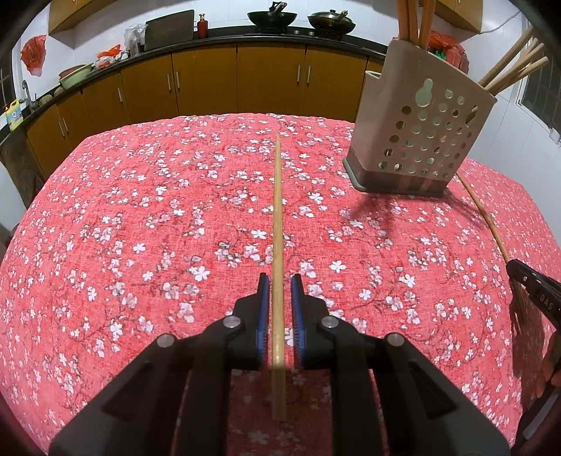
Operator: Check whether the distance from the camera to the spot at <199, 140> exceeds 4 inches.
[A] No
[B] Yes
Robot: [B] Yes
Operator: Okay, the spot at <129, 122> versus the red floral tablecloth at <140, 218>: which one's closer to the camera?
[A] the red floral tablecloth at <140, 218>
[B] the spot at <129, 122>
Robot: [A] the red floral tablecloth at <140, 218>
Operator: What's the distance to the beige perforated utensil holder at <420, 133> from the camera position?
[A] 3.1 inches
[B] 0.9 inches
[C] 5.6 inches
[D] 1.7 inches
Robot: [C] 5.6 inches
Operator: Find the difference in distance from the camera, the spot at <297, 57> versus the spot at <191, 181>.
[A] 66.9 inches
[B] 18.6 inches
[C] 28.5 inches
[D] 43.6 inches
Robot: [C] 28.5 inches
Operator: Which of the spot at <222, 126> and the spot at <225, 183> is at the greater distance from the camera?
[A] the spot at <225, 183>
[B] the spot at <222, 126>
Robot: [B] the spot at <222, 126>
